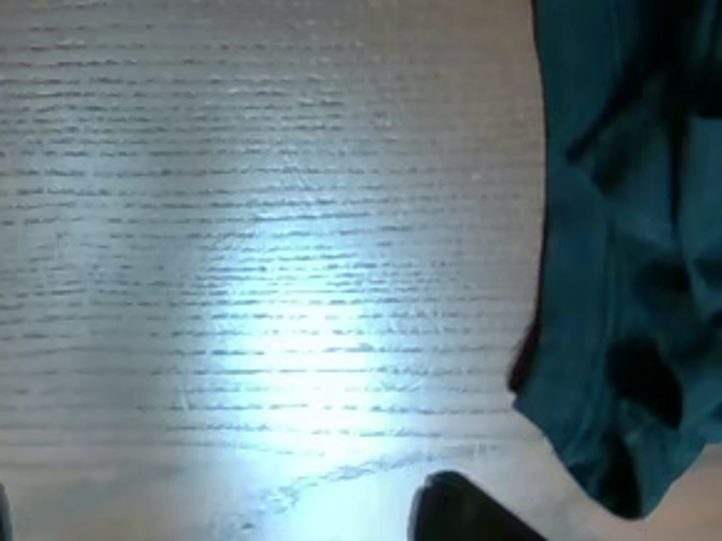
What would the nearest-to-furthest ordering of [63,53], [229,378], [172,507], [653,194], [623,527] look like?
[63,53], [653,194], [229,378], [172,507], [623,527]

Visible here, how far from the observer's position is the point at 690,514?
0.317 m

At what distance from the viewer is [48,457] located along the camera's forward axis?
253 mm

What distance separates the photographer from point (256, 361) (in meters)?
0.248

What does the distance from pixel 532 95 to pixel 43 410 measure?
0.171 meters

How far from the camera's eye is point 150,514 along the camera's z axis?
27.4 centimetres

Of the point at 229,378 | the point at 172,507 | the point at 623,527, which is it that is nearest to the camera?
the point at 229,378

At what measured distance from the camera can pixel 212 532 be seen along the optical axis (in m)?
0.283

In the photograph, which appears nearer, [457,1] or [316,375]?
[457,1]

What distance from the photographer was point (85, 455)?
25.5 centimetres

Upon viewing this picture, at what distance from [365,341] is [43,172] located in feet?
0.355

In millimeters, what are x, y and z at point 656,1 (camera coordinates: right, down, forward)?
(68, -64, 202)

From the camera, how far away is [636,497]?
0.273 metres

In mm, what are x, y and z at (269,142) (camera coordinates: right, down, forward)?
(-25, -34, 213)

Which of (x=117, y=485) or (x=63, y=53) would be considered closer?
(x=63, y=53)

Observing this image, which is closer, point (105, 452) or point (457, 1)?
point (457, 1)

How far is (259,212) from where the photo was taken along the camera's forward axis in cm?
22.2

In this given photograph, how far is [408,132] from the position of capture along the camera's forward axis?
0.219 m

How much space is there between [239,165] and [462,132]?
6.0 cm

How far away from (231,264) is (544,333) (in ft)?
0.317

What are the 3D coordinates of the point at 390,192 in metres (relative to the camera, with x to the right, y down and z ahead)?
(0.007, -0.022, 0.227)

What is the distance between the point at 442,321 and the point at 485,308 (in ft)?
0.042

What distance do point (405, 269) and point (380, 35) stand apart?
2.74 inches
